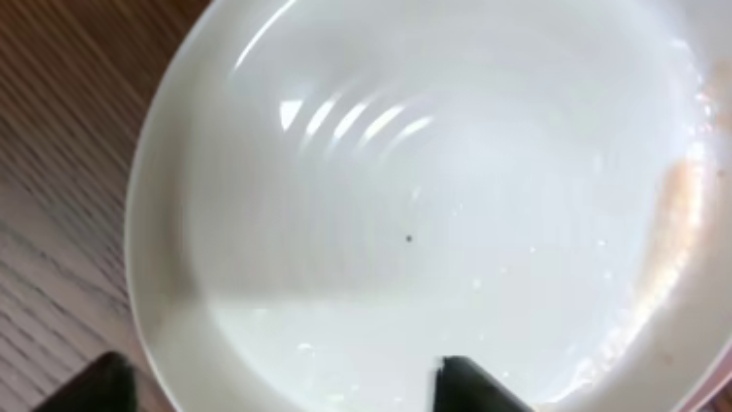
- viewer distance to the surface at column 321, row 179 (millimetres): 191
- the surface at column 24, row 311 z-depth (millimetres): 195
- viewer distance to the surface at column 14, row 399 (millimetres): 203
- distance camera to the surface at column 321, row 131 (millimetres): 186
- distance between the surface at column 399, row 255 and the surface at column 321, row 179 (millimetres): 35
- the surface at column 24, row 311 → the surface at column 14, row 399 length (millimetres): 33
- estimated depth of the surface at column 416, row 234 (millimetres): 202
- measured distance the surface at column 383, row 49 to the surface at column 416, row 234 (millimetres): 58
